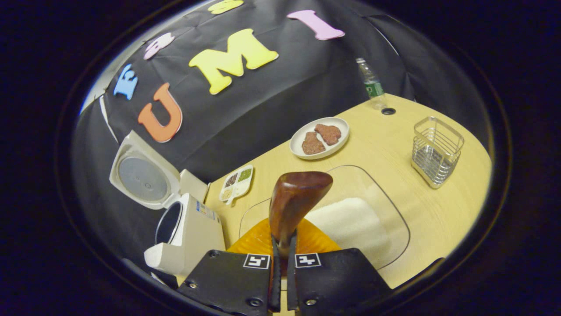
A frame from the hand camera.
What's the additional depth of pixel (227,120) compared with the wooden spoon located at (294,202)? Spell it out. fifty centimetres
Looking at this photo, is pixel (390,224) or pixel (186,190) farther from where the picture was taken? pixel (186,190)
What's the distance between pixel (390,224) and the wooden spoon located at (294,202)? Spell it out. twenty-two centimetres
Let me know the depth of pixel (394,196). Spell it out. nineteen centimetres
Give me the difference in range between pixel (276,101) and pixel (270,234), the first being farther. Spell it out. forty-five centimetres
